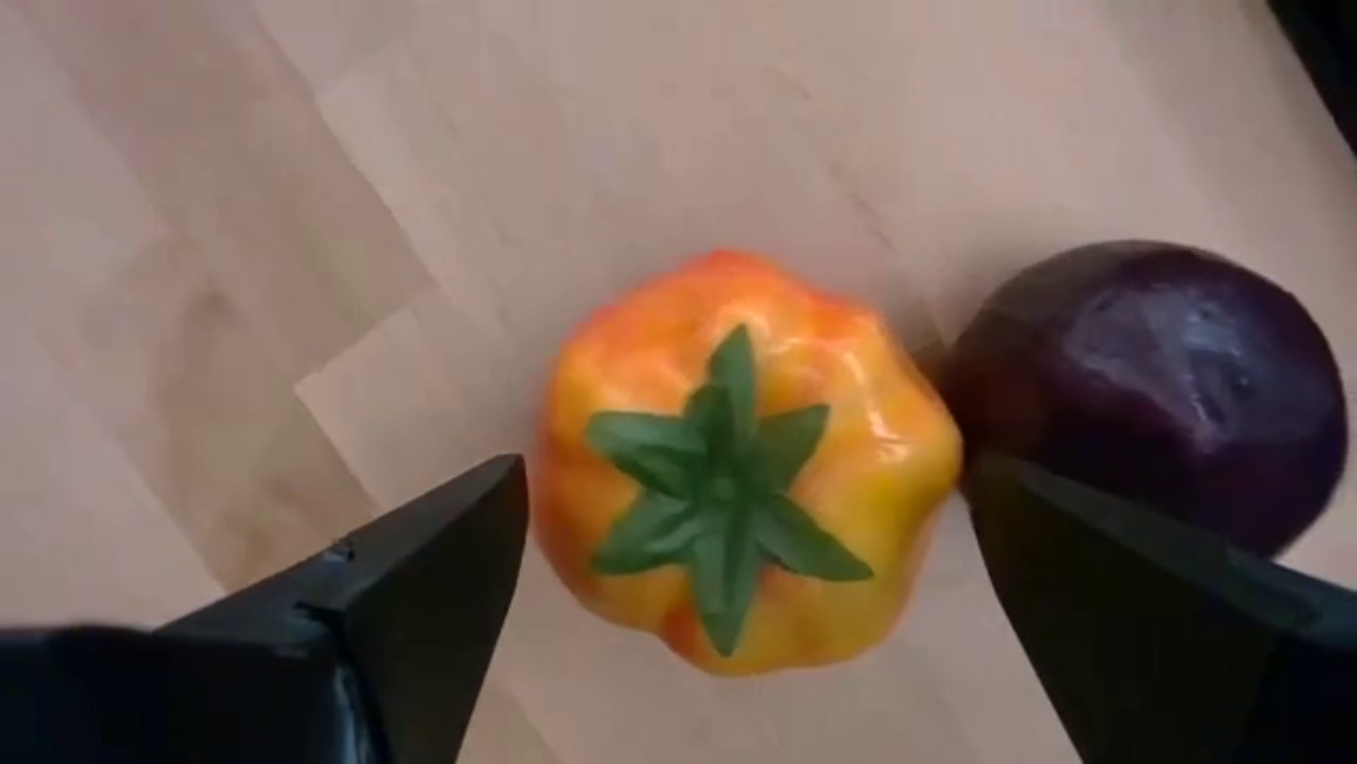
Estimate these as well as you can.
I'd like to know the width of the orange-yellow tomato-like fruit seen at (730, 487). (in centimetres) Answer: 6.9cm.
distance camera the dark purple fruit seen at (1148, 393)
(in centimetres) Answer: 11.4cm.
